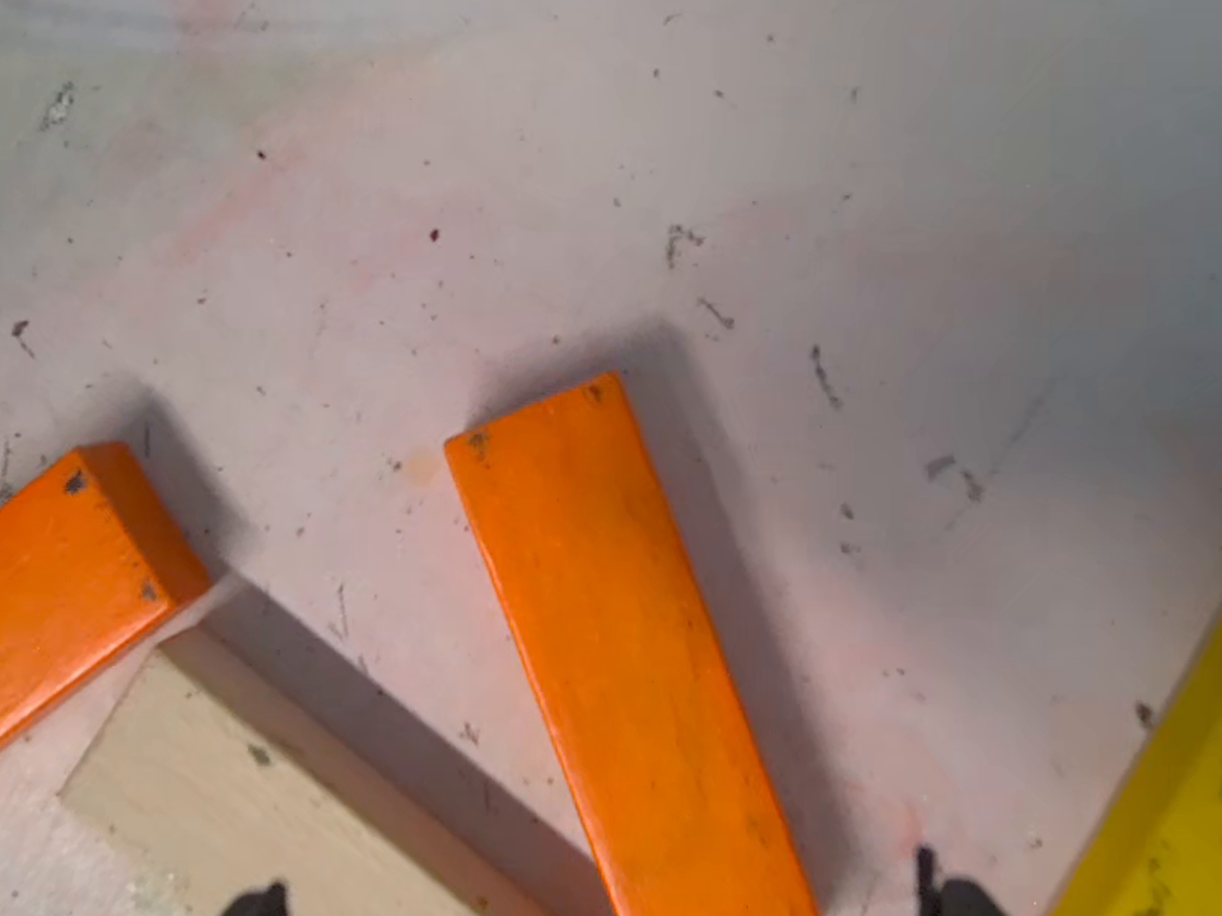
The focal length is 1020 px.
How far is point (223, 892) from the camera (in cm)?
16.2
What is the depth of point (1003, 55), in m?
0.17
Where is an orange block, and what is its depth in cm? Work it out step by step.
Position in the image: (559, 489)
Edges: (552, 736), (728, 671)
Size in pixels = √((728 − 552)² + (736 − 671)²) = 188 px
Physical size ≈ 2.8 cm
Depth = focal length × physical size / size in pixels = 1020 × 2.8 / 188 = 15.2 cm
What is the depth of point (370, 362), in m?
0.17
